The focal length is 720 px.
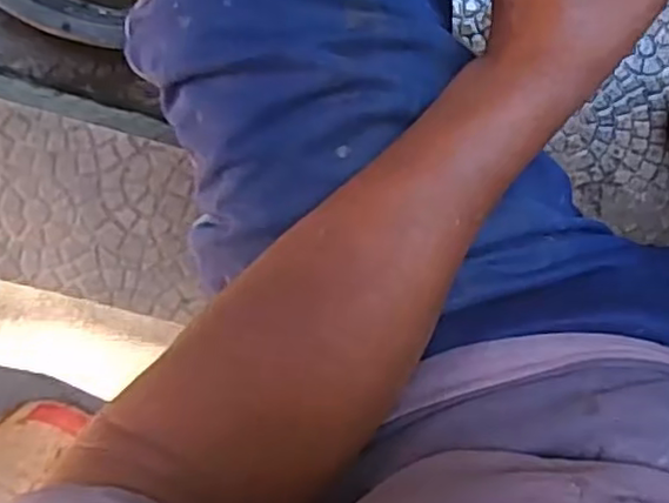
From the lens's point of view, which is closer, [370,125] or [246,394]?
[246,394]

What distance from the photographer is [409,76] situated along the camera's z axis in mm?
354

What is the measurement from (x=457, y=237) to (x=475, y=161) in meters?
0.04

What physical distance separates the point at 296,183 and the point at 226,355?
88 millimetres

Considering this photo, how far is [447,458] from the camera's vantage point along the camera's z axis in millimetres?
300

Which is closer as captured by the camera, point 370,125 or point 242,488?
point 242,488

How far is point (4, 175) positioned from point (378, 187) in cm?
53.5

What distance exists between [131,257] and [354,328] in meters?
0.50

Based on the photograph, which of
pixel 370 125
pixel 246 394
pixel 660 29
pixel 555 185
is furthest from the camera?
pixel 660 29

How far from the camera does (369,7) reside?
34.3 centimetres

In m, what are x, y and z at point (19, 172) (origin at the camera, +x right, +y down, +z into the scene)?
(-0.286, -0.081, 0.746)

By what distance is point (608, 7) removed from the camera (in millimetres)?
285

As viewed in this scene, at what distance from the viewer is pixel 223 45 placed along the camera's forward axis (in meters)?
0.34

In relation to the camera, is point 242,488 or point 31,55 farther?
point 31,55

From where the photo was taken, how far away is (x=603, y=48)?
29.1cm

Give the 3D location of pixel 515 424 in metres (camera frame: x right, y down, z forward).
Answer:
(0.075, 0.070, 0.301)

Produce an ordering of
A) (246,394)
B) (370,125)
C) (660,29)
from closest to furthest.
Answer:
(246,394) → (370,125) → (660,29)

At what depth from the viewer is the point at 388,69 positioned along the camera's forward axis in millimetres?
346

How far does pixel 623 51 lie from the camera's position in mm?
294

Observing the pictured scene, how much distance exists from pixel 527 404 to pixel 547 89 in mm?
135

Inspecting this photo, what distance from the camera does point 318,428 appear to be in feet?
1.03

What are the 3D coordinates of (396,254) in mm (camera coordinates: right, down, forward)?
(27, 1, 306)

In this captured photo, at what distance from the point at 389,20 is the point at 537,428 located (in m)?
0.20
